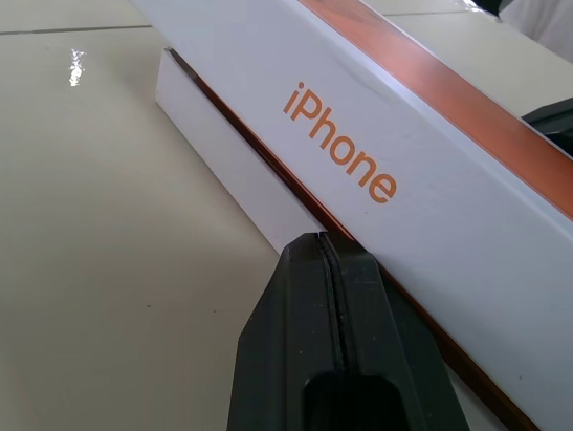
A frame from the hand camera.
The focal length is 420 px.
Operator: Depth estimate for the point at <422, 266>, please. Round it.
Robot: 0.08 metres
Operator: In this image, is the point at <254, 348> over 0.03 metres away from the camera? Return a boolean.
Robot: true
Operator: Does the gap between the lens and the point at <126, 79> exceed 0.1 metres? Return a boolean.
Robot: true
